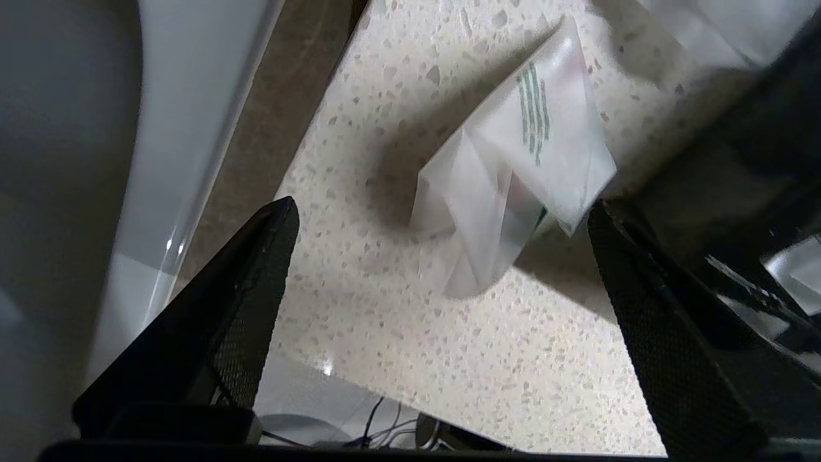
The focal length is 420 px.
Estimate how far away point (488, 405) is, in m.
0.23
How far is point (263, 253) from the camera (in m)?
0.10
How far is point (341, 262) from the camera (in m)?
0.18
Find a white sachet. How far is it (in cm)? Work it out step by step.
Position in the image: (480, 188)
Endpoints: (467, 119), (577, 224)
Apparent span = sqrt((577 - 467)**2 + (224 - 119)**2) = 152 px
Physical span ~ 4.3 cm
Depth = focal length * physical span / apparent span = 420 * 4.3 / 152 = 11.9 cm
